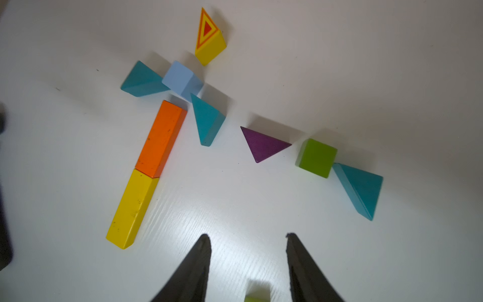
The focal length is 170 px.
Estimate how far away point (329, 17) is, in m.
0.206
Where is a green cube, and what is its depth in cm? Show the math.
Position in the image: (316, 158)
Edge pixels: (311, 171), (322, 143)
Size in pixels = √((322 - 311)² + (171 - 143)²) = 30 px
Physical size ≈ 2.9 cm
Distance from the camera = focal length × physical size / size in pixels = 170 × 2.9 / 30 = 16.4 cm
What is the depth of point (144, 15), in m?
0.235
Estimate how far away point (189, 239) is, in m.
0.209
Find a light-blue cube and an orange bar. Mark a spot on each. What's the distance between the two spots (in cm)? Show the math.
Light-blue cube: pixel (182, 81), depth ≈ 19.5 cm
Orange bar: pixel (170, 117), depth ≈ 21.2 cm
Difference in the image plane ≈ 4.2 cm
Depth difference = 21.2 - 19.5 = 1.7 cm
Distance = √(difference in the image plane² + depth difference²) = √(4.2² + 1.7²) = 4.5 cm
